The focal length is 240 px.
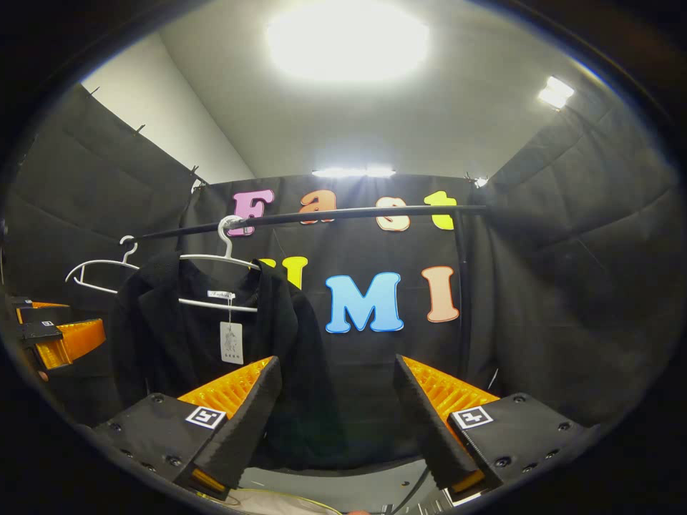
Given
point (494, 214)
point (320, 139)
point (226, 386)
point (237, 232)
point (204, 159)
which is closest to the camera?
point (226, 386)

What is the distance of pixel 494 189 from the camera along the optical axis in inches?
38.28

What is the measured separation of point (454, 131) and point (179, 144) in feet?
8.557

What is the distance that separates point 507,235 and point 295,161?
7.687 ft

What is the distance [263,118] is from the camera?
177.6cm

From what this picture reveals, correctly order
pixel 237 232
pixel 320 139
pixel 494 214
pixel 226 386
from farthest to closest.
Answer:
pixel 320 139
pixel 237 232
pixel 494 214
pixel 226 386

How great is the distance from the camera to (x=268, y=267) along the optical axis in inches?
16.84

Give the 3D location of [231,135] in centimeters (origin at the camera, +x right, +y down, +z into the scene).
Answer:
(-120.7, -152.1, 195.7)

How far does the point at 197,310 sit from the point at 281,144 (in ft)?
7.814

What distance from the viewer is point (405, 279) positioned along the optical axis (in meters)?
1.035

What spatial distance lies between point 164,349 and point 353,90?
2.241 metres

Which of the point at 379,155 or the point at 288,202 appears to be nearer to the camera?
the point at 288,202

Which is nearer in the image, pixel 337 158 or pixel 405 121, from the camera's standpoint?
pixel 405 121

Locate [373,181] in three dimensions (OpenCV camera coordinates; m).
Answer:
(0.180, -0.507, 1.273)

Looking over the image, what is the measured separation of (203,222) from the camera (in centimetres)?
114.9

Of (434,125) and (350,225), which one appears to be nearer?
(350,225)

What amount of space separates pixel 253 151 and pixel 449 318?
260.6 cm

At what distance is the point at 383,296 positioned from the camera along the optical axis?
1009 mm

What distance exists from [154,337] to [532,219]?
122.9 cm

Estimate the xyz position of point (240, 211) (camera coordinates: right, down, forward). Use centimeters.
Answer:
(-58.7, -30.2, 119.3)

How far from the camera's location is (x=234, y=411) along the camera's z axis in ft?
0.245

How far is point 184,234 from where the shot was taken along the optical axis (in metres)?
0.430

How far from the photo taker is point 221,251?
3.522 ft
